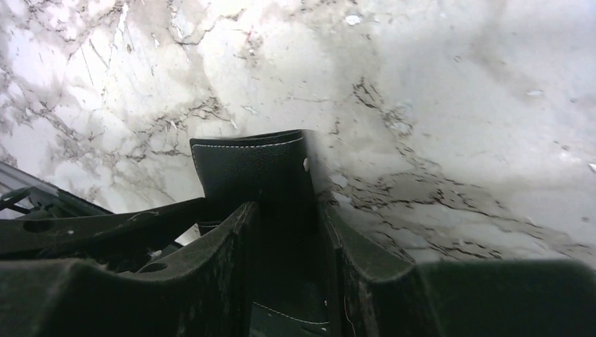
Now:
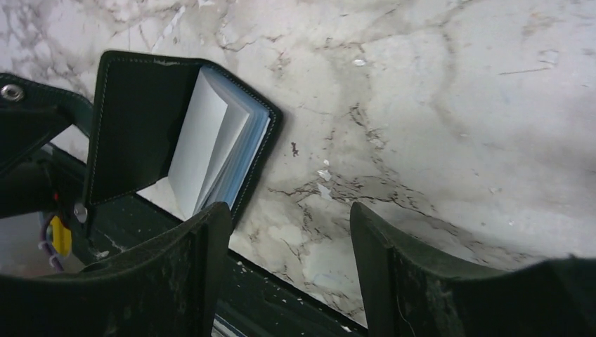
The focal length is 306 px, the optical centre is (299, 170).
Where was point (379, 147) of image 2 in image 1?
[404, 133]
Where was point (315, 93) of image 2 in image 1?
[302, 76]
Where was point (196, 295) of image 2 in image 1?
on the gripper
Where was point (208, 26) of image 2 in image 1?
[157, 21]
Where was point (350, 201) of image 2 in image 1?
[378, 208]
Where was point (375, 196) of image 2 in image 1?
[412, 199]
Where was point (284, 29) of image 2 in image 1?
[244, 1]
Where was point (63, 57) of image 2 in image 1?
[35, 95]
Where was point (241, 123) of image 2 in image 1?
moved
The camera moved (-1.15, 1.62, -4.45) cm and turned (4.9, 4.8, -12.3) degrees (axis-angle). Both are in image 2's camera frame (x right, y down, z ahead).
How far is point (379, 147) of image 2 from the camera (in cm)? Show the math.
Match in image 1: (404, 133)
Lens distortion: small
With the camera's turn undone = (404, 133) rotated by (-4.9, -4.8, 12.3) degrees = (378, 180)
Parallax in y = 180 - 147 = 33 px
Pixels from centre = 180 - 170 = 10 px
Depth = (focal length · move down - pixels from centre · move ahead) / parallax = (306 · 1.62 - 10 · (-4.45)) / 33 = (495.72 - (-44.5)) / 33 = 540.22 / 33 = 16.4 cm
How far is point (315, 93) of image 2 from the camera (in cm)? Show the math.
Match in image 1: (302, 76)
Lens distortion: small
With the camera's turn undone = (302, 76) rotated by (-4.9, -4.8, 12.3) degrees = (294, 104)
Parallax in x = 294 - 315 = -21 px
Pixels from centre = 294 - 299 = -5 px
Depth = (focal length · move right - pixels from centre · move ahead) / parallax = (306 · (-1.15) - (-5) · (-4.45)) / (-21) = (-351.9 - 22.25) / (-21) = -374.15 / (-21) = 17.8 cm
